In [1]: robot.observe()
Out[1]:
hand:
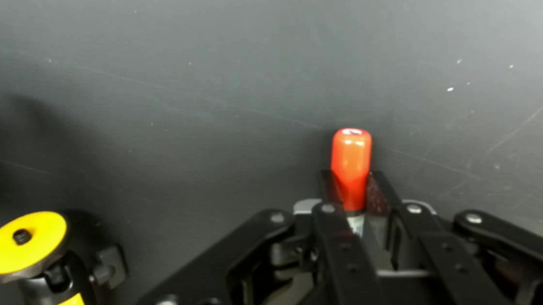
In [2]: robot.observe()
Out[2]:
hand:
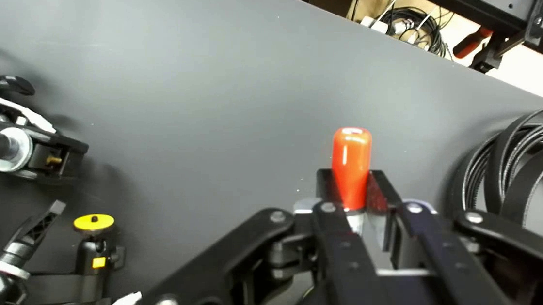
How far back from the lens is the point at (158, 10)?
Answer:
42.3 centimetres.
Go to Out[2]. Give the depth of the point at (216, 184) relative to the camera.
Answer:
39.3 centimetres.
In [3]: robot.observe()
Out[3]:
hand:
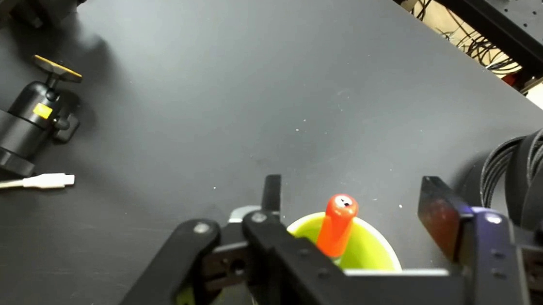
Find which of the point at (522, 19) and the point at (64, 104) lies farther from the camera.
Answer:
The point at (522, 19).
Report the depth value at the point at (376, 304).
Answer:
7.3 centimetres.
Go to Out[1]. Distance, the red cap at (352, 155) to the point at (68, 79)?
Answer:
13.9 centimetres.
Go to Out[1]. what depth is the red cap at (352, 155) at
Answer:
15.9 centimetres.
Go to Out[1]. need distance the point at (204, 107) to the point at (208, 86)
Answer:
1.0 centimetres.
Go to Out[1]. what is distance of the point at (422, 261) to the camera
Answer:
9.6 centimetres.
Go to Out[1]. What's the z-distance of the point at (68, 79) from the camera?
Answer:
17.6 centimetres.
